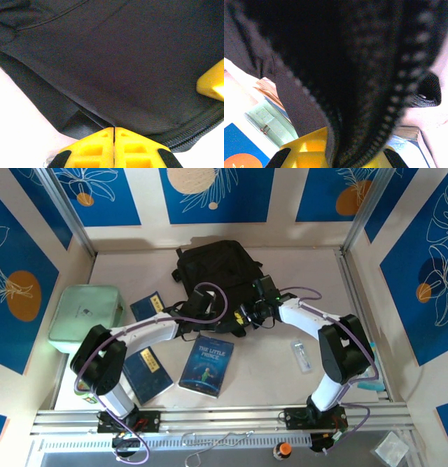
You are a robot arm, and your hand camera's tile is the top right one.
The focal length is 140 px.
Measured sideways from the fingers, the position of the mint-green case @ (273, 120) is twenty-two centimetres to the left.
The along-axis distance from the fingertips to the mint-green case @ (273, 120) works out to twenty-nine centimetres.
